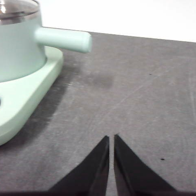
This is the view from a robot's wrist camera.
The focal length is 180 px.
Based on this photo, what's the distance between the steamer @ (x=7, y=49) and point (x=27, y=127) (centimetres)?
About 11.5 cm.
Camera-wise, point (x=27, y=127) or point (x=62, y=176), which is closer?
Point (x=62, y=176).
Point (x=143, y=62) further away than the steamer @ (x=7, y=49)?
Yes.
What distance is point (x=136, y=71) from the camera at (centimetres)?
About 44.9 cm.
How far into the scene is point (x=56, y=182), counting from the camera (centimetres)?
About 21.7 cm.
Give the 3D distance separating point (x=62, y=176) and point (x=136, y=71). Measure in centimetres.
About 30.8 cm.
